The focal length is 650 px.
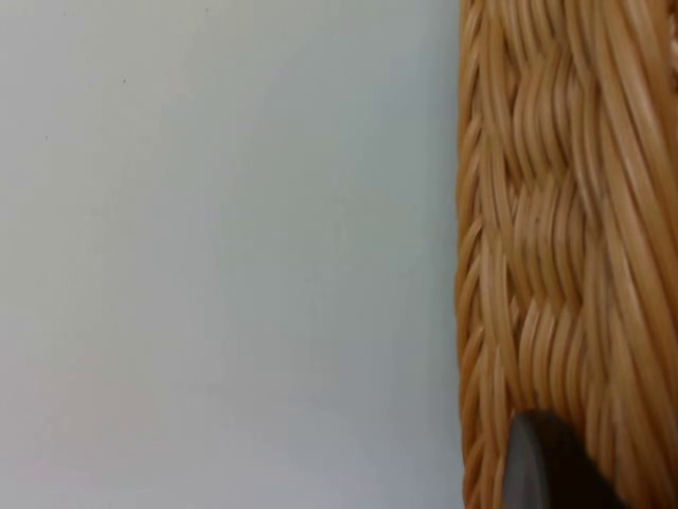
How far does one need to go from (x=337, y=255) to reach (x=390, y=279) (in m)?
0.030

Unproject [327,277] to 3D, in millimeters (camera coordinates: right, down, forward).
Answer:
(-6, 5, 277)

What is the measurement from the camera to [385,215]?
29.5cm

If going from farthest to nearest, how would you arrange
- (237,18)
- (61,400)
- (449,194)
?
(449,194)
(237,18)
(61,400)

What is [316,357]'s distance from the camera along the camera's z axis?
27.2cm

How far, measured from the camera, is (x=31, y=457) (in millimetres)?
215

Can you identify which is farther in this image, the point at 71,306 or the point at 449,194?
the point at 449,194

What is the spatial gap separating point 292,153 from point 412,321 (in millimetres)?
94

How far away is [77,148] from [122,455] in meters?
0.108

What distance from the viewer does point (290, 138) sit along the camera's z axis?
0.894 feet

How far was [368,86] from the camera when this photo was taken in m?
0.296

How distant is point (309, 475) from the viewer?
0.876 feet

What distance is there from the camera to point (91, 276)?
0.749 feet

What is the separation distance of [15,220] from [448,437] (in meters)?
0.205

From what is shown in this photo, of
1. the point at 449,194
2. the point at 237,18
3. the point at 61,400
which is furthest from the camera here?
the point at 449,194

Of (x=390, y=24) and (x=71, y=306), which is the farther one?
(x=390, y=24)

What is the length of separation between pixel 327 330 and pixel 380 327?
0.090 ft

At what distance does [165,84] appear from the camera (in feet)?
0.808

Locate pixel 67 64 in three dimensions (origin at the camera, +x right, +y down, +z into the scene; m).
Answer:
(-0.096, -0.071, 0.229)

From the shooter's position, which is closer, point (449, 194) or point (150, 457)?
point (150, 457)

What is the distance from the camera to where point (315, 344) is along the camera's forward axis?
0.892 ft

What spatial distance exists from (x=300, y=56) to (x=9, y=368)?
0.165 meters

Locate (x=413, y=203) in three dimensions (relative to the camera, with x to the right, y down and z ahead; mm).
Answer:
(33, -30, 305)
